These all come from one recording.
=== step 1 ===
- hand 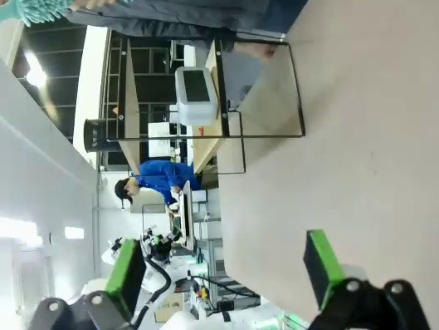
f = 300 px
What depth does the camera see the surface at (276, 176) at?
70 cm
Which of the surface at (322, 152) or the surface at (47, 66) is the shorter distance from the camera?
the surface at (322, 152)
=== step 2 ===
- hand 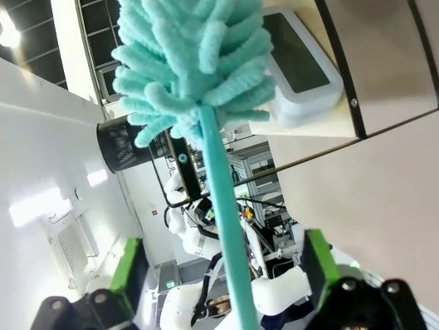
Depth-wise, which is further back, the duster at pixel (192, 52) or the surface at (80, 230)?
the surface at (80, 230)
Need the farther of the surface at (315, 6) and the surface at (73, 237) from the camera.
the surface at (73, 237)
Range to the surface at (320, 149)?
71 cm
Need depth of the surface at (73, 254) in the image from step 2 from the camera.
288 cm
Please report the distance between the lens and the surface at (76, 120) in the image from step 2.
443 cm
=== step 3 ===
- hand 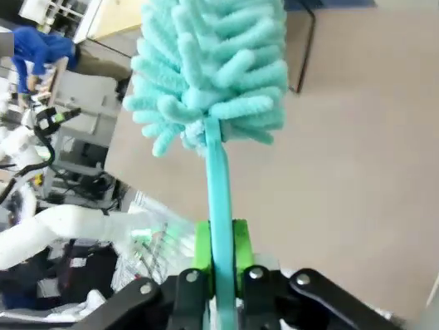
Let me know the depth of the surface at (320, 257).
56 cm
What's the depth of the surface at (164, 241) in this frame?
107 cm
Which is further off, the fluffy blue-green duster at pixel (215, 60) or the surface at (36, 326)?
the surface at (36, 326)
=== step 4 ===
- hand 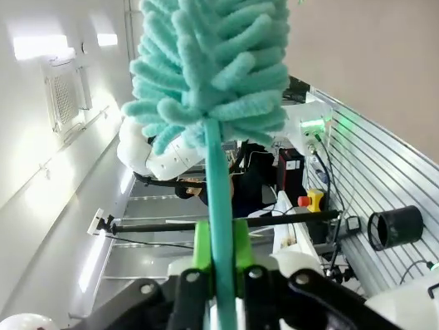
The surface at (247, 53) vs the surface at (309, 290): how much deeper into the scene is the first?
2 cm
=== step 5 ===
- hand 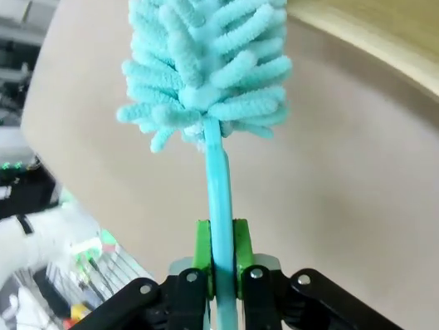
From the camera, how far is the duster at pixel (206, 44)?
14 cm
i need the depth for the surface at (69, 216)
65 cm
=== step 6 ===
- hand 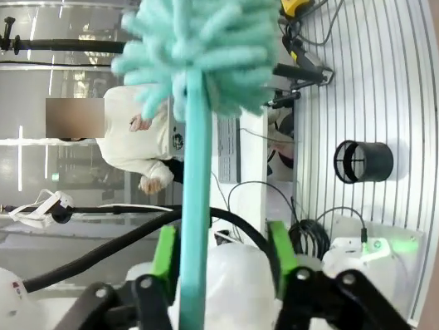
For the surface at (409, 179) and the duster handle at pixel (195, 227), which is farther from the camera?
the surface at (409, 179)
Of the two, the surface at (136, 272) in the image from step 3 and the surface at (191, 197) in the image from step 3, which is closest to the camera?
the surface at (191, 197) in the image from step 3
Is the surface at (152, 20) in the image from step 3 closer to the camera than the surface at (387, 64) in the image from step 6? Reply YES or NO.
YES
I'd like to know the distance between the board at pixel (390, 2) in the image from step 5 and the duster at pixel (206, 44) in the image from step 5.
12 cm
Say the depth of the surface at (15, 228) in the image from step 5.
51 cm
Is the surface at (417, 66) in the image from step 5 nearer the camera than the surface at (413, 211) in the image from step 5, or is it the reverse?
the surface at (417, 66) in the image from step 5
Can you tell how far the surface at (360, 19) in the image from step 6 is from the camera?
57 cm
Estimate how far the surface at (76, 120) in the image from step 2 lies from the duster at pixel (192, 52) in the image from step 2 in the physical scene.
491 cm
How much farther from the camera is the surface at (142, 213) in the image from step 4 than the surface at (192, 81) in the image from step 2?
430 cm
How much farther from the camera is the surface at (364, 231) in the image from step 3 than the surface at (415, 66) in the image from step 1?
24 cm
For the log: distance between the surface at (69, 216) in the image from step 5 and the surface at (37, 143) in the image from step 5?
19 cm
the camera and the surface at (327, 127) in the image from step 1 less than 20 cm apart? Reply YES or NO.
NO
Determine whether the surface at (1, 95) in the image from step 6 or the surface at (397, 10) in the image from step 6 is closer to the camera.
the surface at (397, 10) in the image from step 6
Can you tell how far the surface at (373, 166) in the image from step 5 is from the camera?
30 cm
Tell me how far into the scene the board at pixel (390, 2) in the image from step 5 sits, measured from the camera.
14 cm
